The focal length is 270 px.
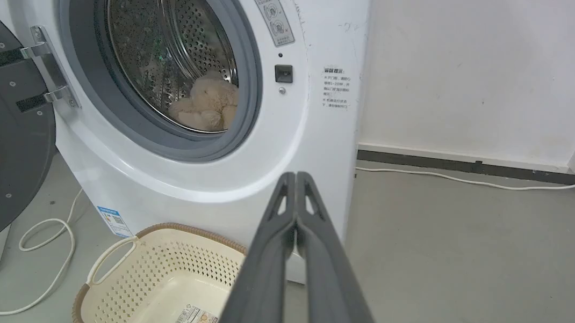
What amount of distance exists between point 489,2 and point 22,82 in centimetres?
96.7

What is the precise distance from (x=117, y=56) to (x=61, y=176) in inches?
31.69

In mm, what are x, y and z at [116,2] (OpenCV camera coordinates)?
(-296, -276, 450)

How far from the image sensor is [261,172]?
17.15 inches

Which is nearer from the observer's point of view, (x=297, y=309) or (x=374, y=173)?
(x=297, y=309)

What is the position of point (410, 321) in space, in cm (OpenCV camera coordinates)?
(25.3, 33.0, 53.0)

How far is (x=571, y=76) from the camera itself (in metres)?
0.645

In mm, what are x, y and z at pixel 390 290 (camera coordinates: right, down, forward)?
(231, 291, 585)

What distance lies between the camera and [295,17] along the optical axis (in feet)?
0.930

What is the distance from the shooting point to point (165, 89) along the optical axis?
0.613 metres

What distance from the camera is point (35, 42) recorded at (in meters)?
0.416

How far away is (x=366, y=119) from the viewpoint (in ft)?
2.896

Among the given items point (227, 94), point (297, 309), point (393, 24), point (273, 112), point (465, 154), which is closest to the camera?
point (273, 112)

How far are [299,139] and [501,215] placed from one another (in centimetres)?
72.2

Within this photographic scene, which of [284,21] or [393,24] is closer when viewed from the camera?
[284,21]

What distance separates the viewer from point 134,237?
0.542 metres

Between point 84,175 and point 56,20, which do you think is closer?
point 56,20

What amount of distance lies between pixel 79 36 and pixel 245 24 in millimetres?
299

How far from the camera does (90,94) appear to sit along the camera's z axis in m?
0.454

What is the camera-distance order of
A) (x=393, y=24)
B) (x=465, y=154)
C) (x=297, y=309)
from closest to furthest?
(x=297, y=309), (x=393, y=24), (x=465, y=154)

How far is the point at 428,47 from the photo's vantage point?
71.4cm

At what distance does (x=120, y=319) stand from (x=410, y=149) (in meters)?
0.915

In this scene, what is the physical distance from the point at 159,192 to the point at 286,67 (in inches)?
14.61
